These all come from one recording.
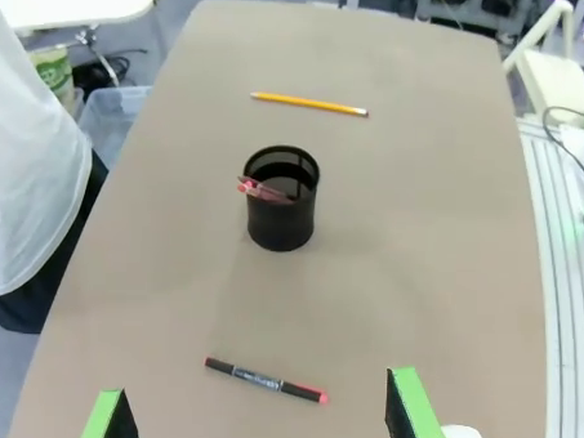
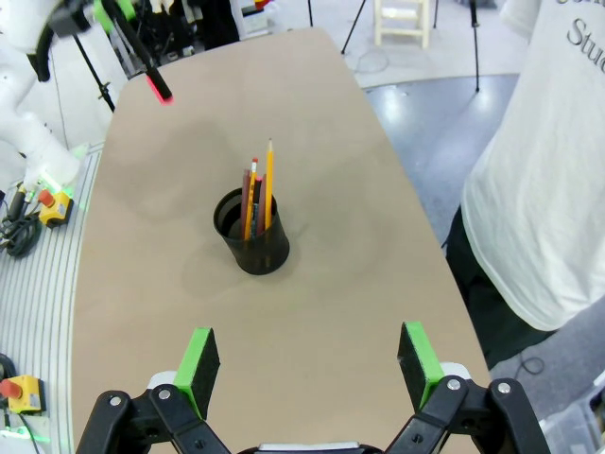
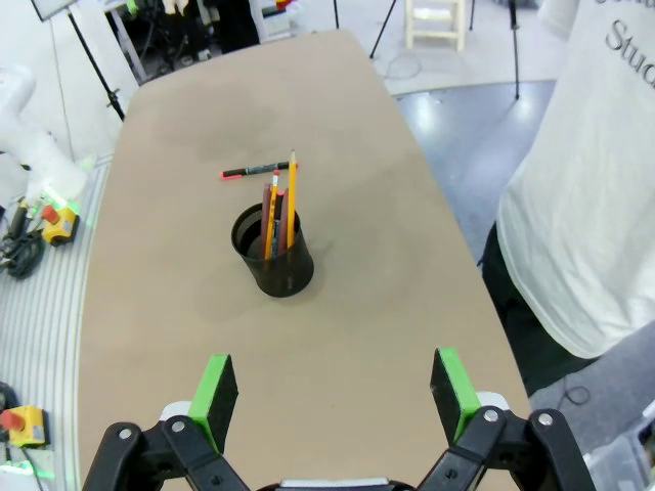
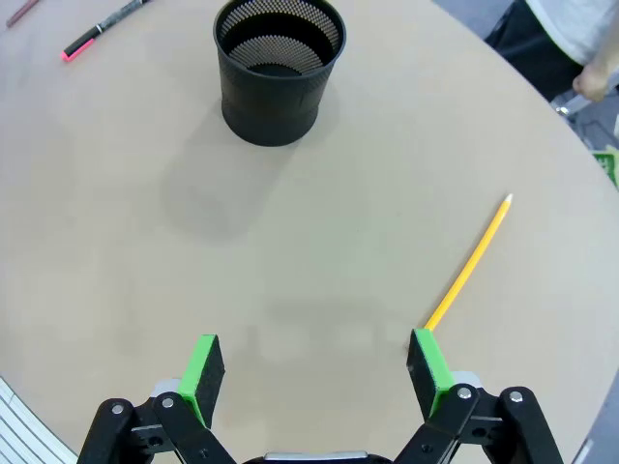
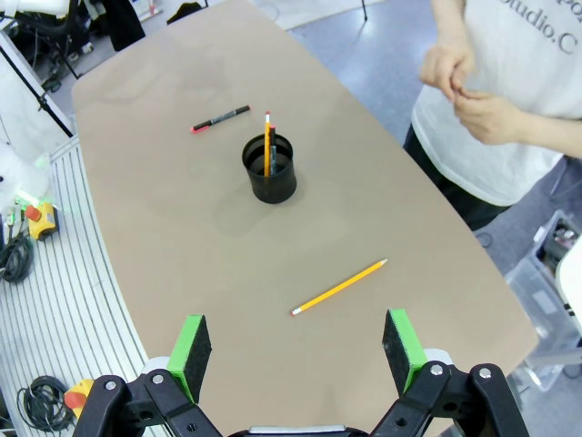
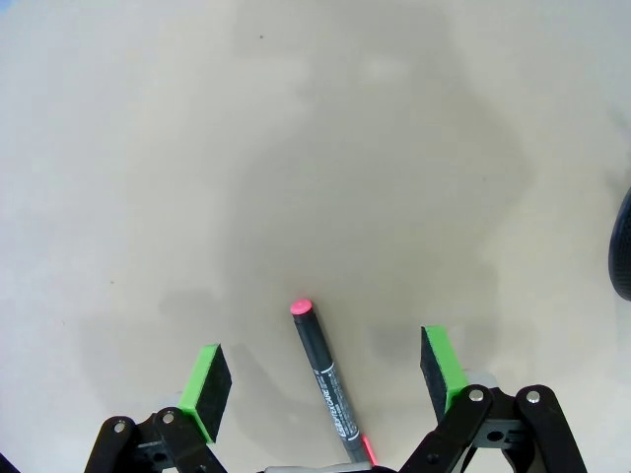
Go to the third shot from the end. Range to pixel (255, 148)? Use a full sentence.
Pixel (255, 148) lies at roughly 27.8 centimeters from the camera.
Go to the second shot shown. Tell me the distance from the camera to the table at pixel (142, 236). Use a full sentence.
The camera sees the table at pixel (142, 236) at a depth of 54.9 centimeters.
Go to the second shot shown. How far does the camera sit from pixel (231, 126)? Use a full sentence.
From where the picture was taken, pixel (231, 126) is about 66.3 centimeters away.
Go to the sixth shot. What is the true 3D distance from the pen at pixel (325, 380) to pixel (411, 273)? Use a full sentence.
Measured point to point, the pen at pixel (325, 380) and pixel (411, 273) are 6.3 centimeters apart.
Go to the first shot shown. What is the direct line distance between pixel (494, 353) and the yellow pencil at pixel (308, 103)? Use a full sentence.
Pixel (494, 353) and the yellow pencil at pixel (308, 103) are 43.9 centimeters apart.
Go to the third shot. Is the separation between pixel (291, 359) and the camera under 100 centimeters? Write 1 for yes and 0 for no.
1
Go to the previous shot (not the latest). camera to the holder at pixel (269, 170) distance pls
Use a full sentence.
The holder at pixel (269, 170) is at a depth of 55.2 centimeters.
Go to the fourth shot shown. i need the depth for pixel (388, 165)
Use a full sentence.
The depth of pixel (388, 165) is 29.4 centimeters.
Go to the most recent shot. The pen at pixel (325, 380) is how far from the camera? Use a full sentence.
The distance from the camera to the pen at pixel (325, 380) comes out to 15.9 centimeters.
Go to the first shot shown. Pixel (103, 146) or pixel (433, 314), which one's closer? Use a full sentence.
Of pixel (433, 314) and pixel (103, 146), nearest the camera position is pixel (433, 314).
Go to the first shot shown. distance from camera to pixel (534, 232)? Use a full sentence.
Pixel (534, 232) sits 59.2 centimeters from the camera.
